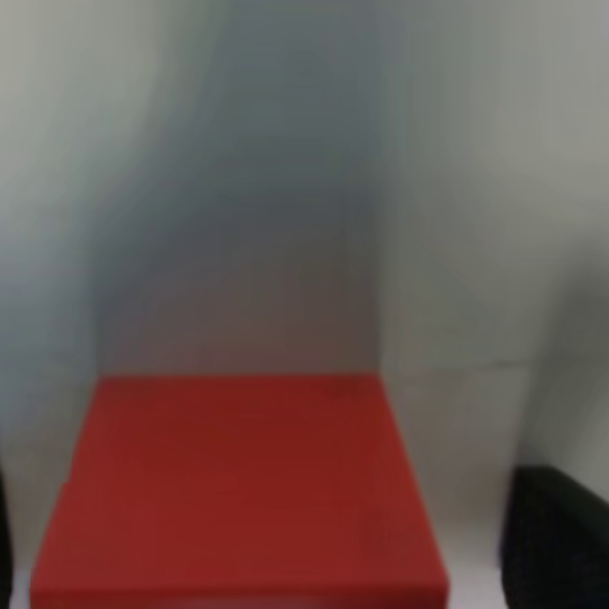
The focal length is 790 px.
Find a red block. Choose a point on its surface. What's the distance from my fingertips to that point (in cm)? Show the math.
Where the fingertips would meet: at (268, 493), depth ≈ 12.4 cm
Red block: at (218, 491), depth ≈ 9.4 cm
Ahead = object depth - fingertip depth = 9.4 - 12.4 = -3.0 cm
Right of the fingertips ≈ -0.7 cm
Down from the fingertips ≈ -0.7 cm
Total distance = sqrt(ahead^2 + right^2 + down^2) = sqrt((-3.0)^2 + (-0.7)^2 + (-0.7)^2) = 3.2 cm
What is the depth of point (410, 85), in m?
0.096
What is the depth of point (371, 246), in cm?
10.5
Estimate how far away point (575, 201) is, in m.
0.102
